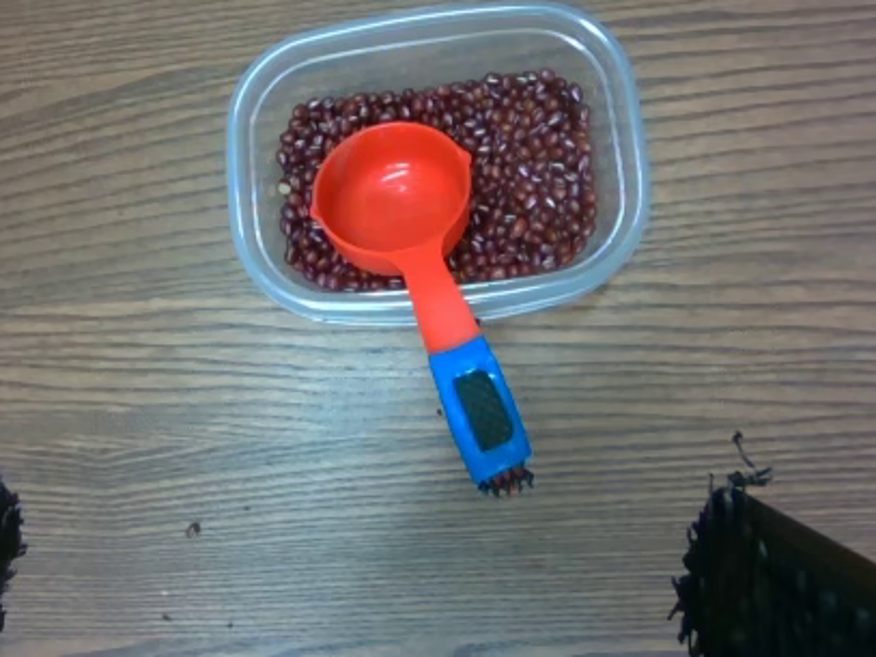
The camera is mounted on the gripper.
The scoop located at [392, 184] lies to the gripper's right.
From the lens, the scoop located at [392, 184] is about 12 in away.
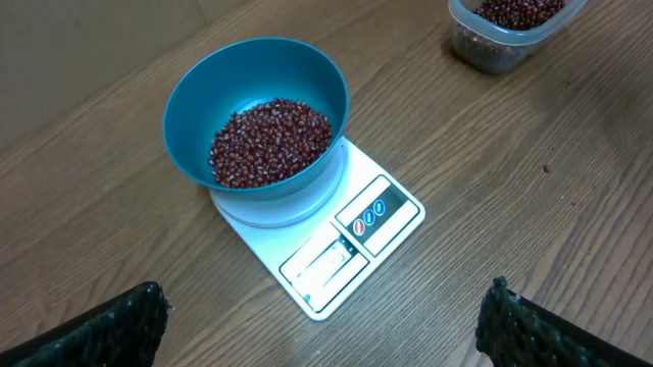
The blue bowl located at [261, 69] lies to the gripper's left.
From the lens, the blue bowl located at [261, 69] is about 14 in away.
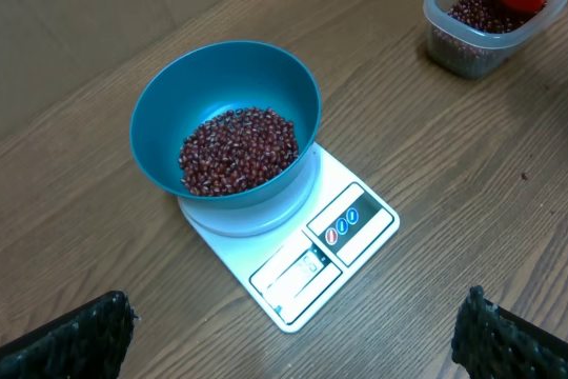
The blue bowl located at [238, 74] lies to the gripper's left.
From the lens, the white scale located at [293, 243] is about 13 in away.
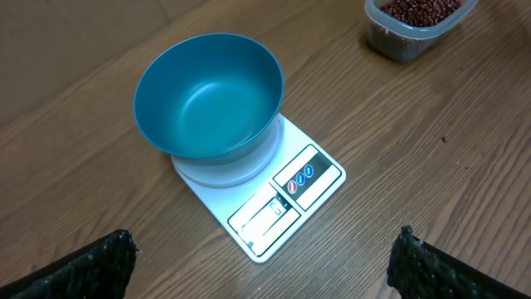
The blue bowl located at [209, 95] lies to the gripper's left.
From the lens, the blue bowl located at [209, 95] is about 14 in away.
